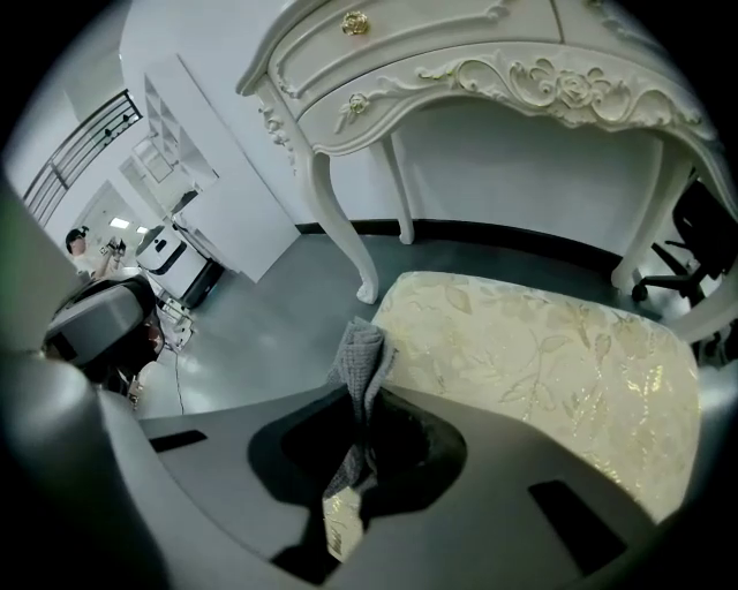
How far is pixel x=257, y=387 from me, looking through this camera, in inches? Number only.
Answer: 28.9
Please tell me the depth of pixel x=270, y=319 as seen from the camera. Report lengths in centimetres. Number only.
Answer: 95.3
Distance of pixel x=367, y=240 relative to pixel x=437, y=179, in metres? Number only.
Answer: 0.511
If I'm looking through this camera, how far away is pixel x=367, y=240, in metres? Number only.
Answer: 0.980
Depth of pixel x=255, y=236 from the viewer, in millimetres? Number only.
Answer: 1132
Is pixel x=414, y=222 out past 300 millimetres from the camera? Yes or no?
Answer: Yes.
